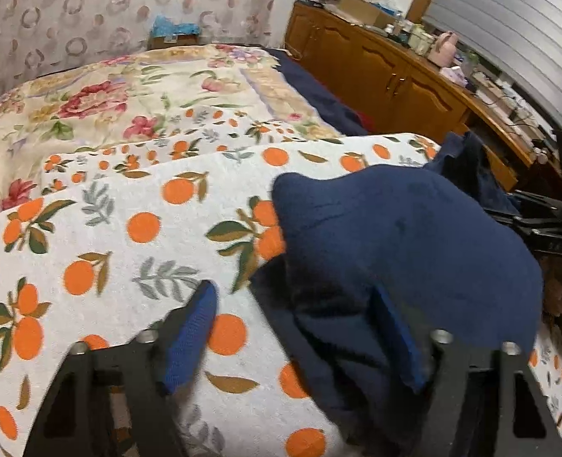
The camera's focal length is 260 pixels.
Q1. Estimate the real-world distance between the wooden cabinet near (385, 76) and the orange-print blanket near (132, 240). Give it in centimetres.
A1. 141.9

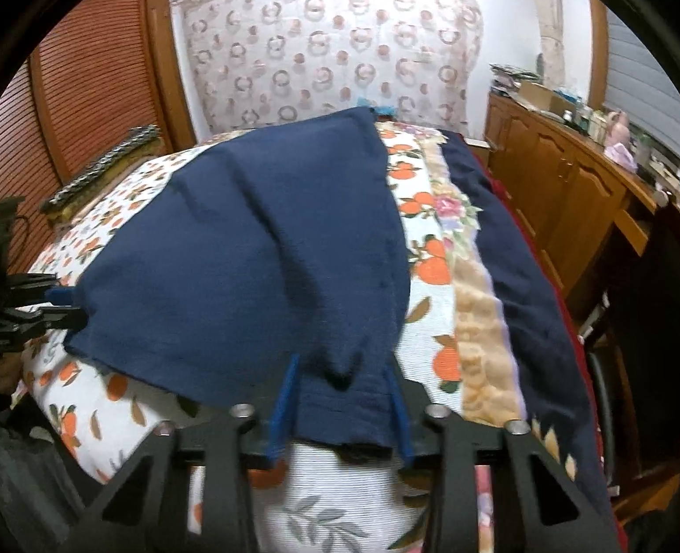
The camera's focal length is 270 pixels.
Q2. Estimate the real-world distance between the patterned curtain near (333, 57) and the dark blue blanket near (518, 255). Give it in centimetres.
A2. 184.5

